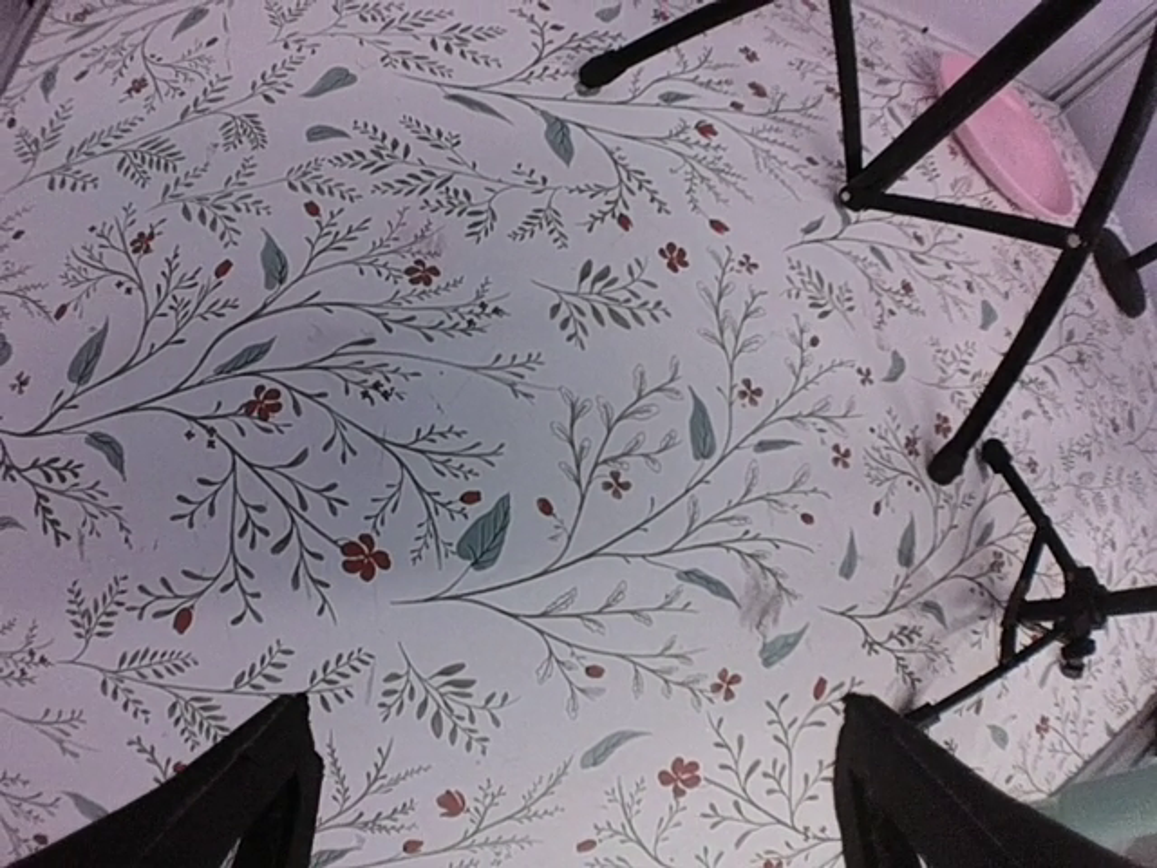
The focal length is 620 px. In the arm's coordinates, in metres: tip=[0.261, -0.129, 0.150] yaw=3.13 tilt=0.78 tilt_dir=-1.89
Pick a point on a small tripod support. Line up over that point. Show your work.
Small tripod support: at (1081, 610)
Spot straight below the gripper: (469, 661)
Error right in the image ≈ 0.302 m
Error up in the image ≈ -0.002 m
Image right, in the arm's axes = (cos(yaw), sin(yaw)) = (cos(3.13), sin(3.13)) = (-1.000, 0.012)
Image up, in the arm's axes = (-sin(yaw), cos(yaw)) = (-0.012, -1.000)
Move = error right × image right + error up × image up = 0.302 × (-1.000, 0.012) + (-0.002) × (-0.012, -1.000) = (-0.302, 0.006) m
Goal = tip + move = (0.261, -0.129) + (-0.302, 0.006) = (-0.041, -0.123) m
Length of the move = √((-0.302)² + 0.006²) = 0.302 m
Lined up before moving (within 0.02 m)? 0.302 ≥ 0.02, so no
